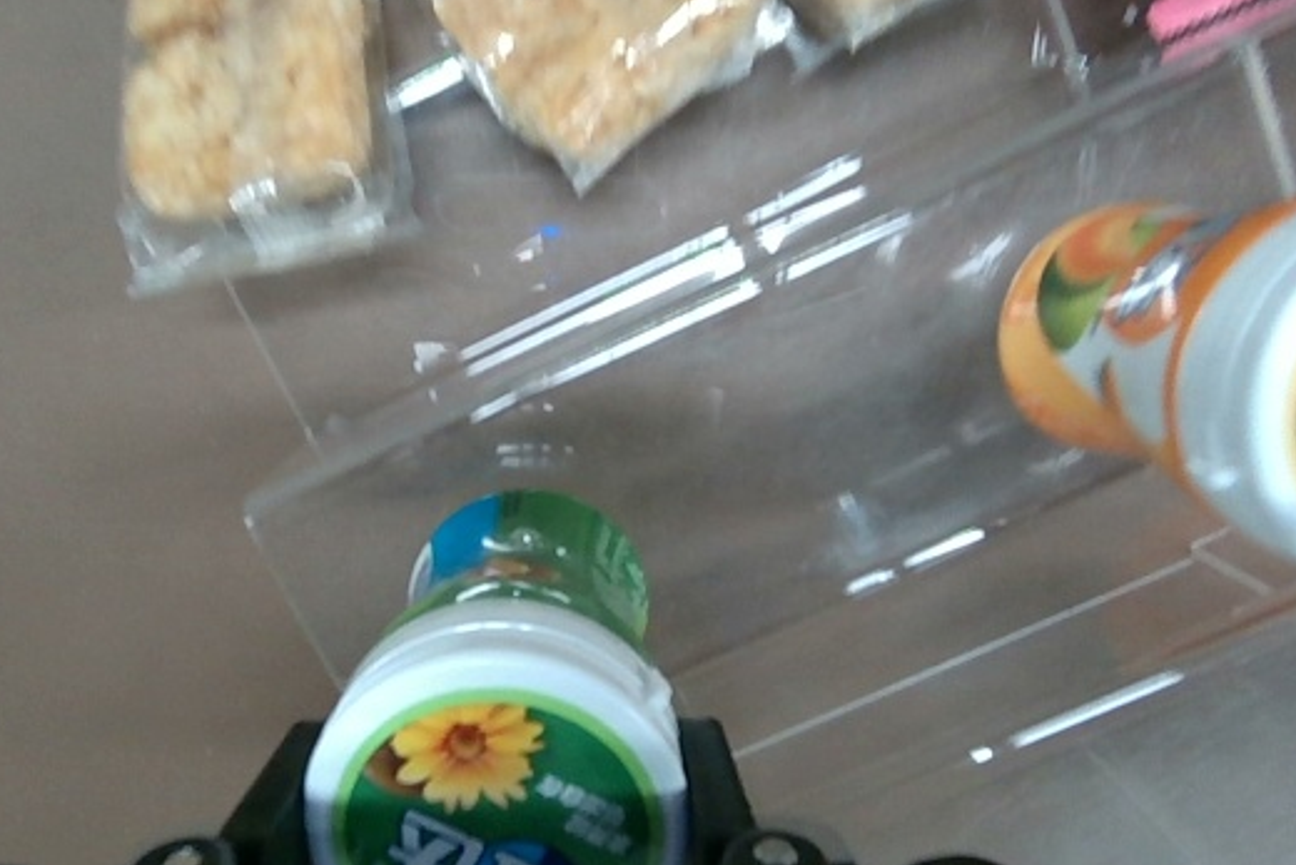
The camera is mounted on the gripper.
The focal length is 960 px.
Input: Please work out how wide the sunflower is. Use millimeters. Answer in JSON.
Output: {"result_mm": 17}
